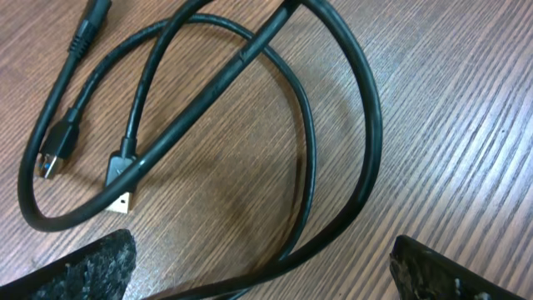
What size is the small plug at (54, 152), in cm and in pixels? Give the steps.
Actual size ≈ 3.9 cm
Edge pixels: (43, 177), (76, 110)
Apparent size = sqrt((76 - 43)^2 + (177 - 110)^2) = 75 px
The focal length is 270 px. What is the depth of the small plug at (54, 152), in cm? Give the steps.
Distance = focal length * actual size / apparent size = 270 * 3.9 / 75 = 14.0 cm
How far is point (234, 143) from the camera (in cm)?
15.8
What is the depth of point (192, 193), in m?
0.151
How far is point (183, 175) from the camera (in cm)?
15.2
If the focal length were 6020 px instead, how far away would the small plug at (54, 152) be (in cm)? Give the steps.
Distance = focal length * actual size / apparent size = 6020 * 3.9 / 75 = 313.0 cm
